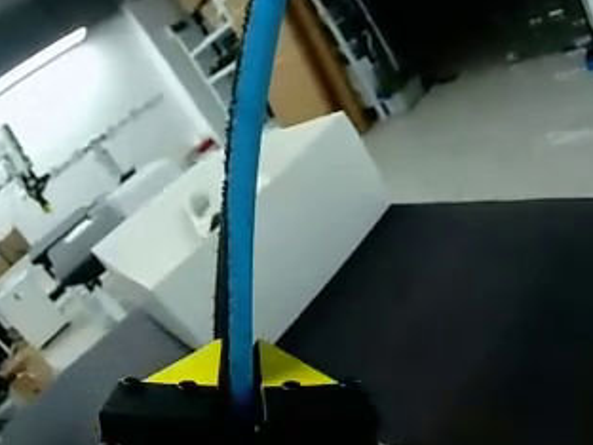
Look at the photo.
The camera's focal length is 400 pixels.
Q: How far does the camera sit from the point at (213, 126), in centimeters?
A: Approximately 490.1 cm
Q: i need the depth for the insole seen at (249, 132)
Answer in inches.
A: Approximately 3.2 in
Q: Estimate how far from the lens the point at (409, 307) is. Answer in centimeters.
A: Approximately 36.2 cm
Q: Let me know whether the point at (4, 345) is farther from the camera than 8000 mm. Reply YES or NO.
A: NO
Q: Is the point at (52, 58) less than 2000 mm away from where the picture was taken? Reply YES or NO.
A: NO
